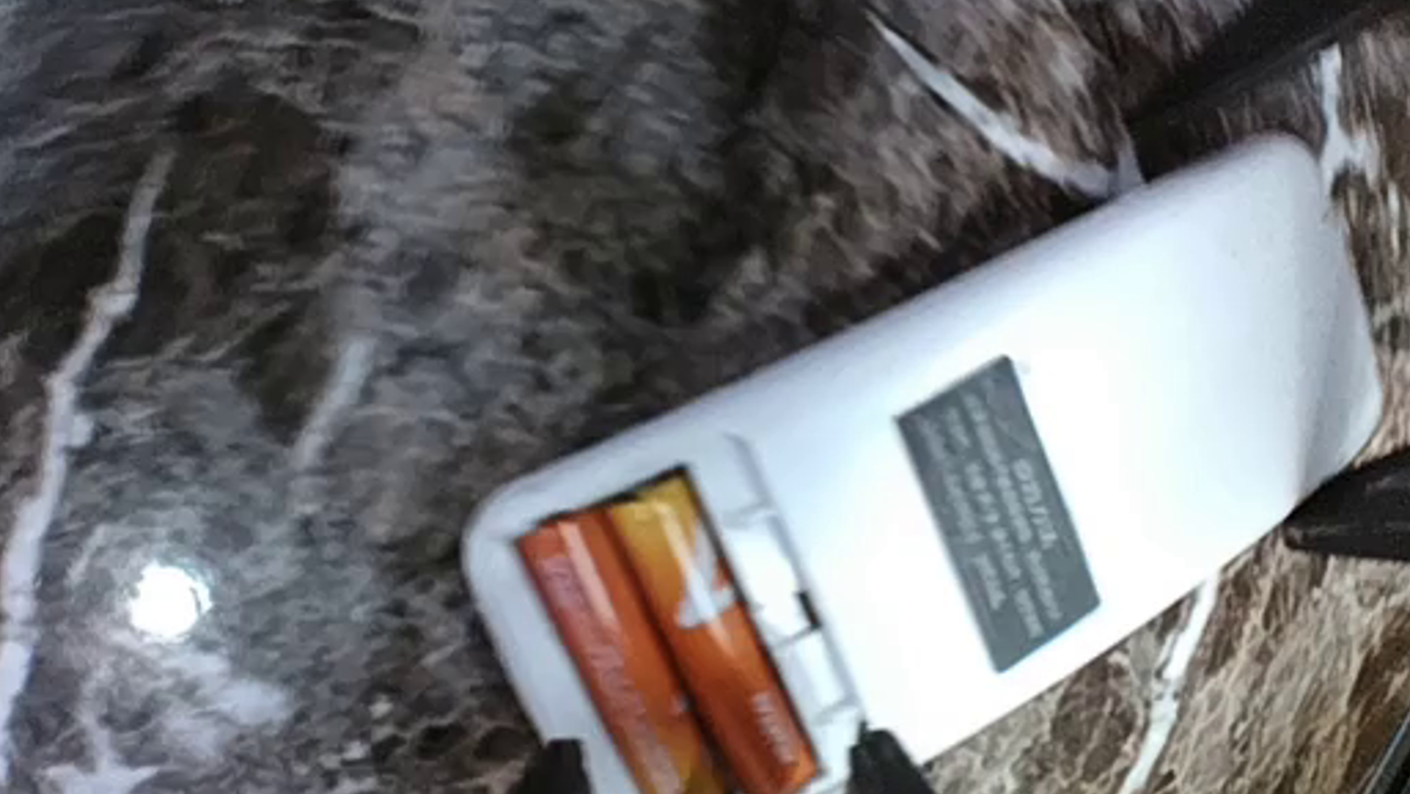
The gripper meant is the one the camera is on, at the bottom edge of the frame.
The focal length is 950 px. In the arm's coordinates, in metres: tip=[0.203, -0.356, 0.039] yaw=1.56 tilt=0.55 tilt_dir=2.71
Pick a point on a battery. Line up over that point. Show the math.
Battery: pixel (573, 559)
Going straight down, the gripper lands at: (704, 745)
Offset right in the picture ≈ -0.014 m
Offset up in the picture ≈ 0.024 m
Picture right, in the arm's axes = (cos(yaw), sin(yaw)) = (cos(1.56), sin(1.56)) = (0.011, 1.000)
Picture up, in the arm's axes = (-sin(yaw), cos(yaw)) = (-1.000, 0.011)
Move = offset right × picture right + offset up × picture up = -0.014 × (0.011, 1.000) + 0.024 × (-1.000, 0.011) = (-0.024, -0.014) m
Target = tip + move = (0.203, -0.356) + (-0.024, -0.014) = (0.179, -0.370) m
Distance to move = √((-0.024)² + (-0.014)²) = 0.028 m
Lined up before the move (within 0.02 m)? 0.028 ≥ 0.02, so no
